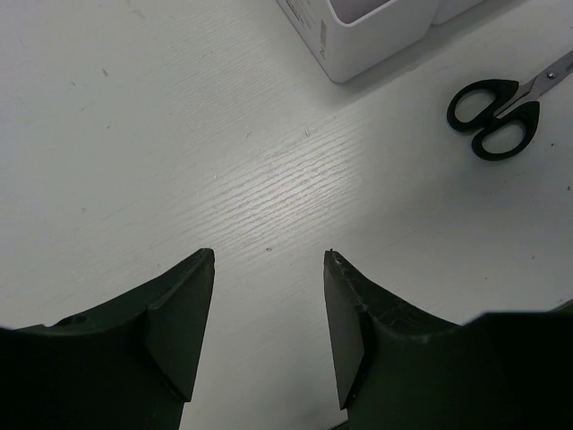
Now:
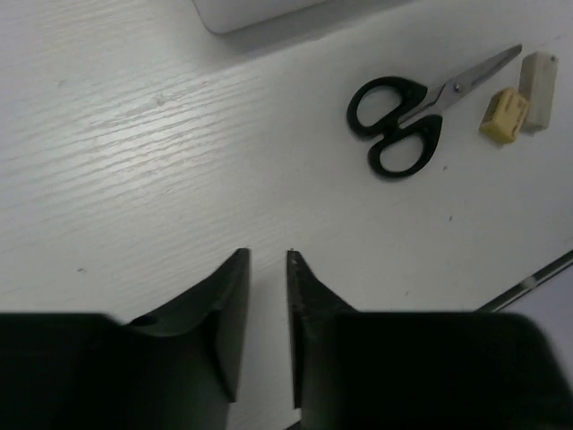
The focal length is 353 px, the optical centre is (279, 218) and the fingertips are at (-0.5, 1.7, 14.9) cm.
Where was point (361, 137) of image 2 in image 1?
[463, 132]
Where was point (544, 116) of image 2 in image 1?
out of view
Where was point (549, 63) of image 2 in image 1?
out of view
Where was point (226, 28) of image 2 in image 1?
[346, 77]
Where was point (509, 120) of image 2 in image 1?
out of view
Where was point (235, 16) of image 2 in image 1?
[353, 68]
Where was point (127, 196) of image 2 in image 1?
[293, 197]
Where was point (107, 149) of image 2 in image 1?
[278, 169]
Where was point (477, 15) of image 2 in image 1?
out of view
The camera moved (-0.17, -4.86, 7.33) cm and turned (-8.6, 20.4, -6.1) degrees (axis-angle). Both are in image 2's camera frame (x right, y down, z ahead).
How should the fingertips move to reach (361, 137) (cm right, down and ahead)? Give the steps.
In image 1: (463, 132)
Lens distortion: small
Corrected for the turn = (463, 132) rotated by (8.6, -20.4, 6.1) degrees = (337, 99)
Parallax in y = 99 − 137 = -38 px
Pixels from centre = 99 − 218 = -119 px
Depth = (focal length × move down − pixels from centre × move ahead) ÷ parallax = (353 × (-4.86) − (-119) × 7.33) ÷ (-38) = (-1715.58 − (-872.27)) ÷ (-38) = -843.31 ÷ (-38) = 22.2 cm
Right of the camera = (x − centre x) × depth ÷ focal length = (361 − 279) × 22.2 ÷ 353 = 5.2 cm
Down from the camera = (y − centre y) × depth ÷ focal length = (137 − 218) × 22.2 ÷ 353 = -5.1 cm
Offset = (right, down, depth) − fingertips = (5.2, -5.1, 22.2) − (-0.5, 1.7, 14.9) = (5.7, -6.8, 7.3) cm
Would the fingertips close on that exact spot? no
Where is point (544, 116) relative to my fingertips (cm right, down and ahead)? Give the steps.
In image 1: out of view, so can't triangulate
Estimated depth ≈ 25.0 cm
Right of the camera ≈ 19.1 cm
Down from the camera ≈ -7.4 cm
Offset = (right, down, depth) − fingertips = (19.1, -7.4, 25.0) − (-0.5, 1.7, 14.9) = (19.6, -9.1, 10.1) cm
Would the fingertips close on that exact spot? no
